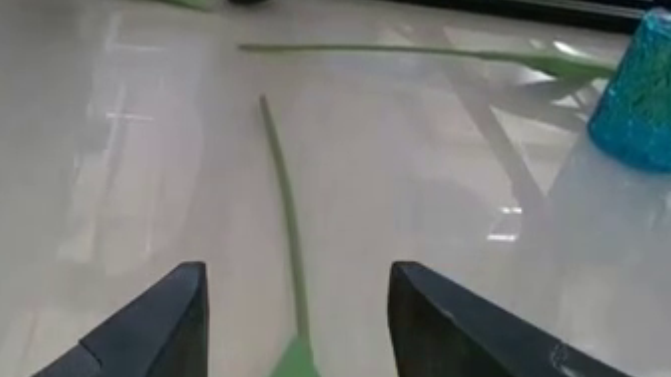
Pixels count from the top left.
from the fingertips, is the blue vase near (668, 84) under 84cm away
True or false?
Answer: true
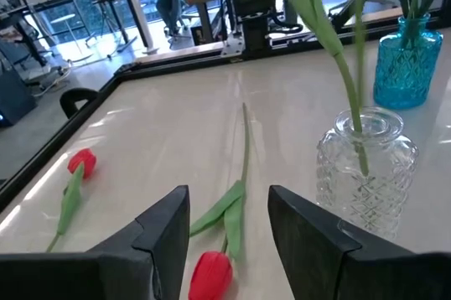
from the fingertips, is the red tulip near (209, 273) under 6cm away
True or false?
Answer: false
